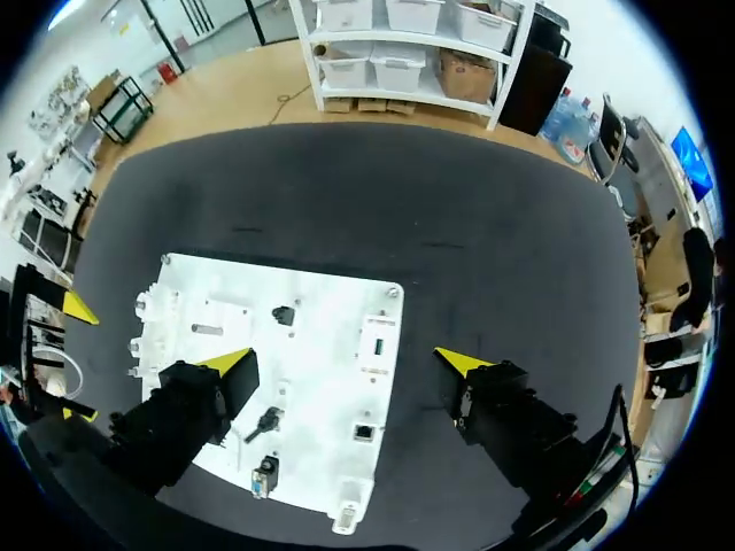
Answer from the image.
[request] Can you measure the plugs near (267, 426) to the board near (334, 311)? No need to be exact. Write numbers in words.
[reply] twelve centimetres
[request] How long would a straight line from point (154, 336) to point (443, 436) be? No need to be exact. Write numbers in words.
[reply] thirty-three centimetres
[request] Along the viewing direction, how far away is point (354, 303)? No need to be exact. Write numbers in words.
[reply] twenty-two centimetres
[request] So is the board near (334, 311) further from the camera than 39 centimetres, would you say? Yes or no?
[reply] no
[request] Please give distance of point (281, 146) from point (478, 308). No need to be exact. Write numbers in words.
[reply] thirty-one centimetres
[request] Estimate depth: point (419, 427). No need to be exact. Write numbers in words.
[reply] eighteen centimetres
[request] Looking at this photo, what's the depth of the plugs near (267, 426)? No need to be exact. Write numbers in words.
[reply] fifteen centimetres
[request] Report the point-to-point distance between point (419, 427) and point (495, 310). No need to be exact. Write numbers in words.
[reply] thirteen centimetres
